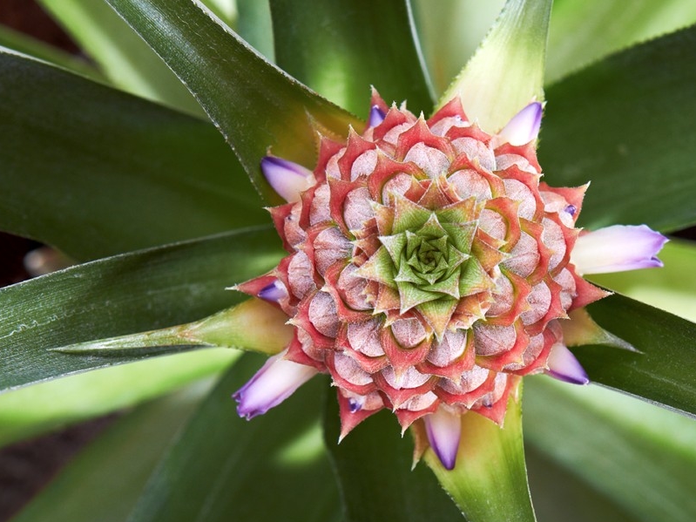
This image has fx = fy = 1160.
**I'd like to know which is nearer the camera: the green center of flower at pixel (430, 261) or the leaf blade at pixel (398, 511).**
The green center of flower.

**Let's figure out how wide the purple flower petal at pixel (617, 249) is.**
0.9cm.

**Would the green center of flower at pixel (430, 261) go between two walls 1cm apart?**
No.

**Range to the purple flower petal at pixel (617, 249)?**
21.9cm.

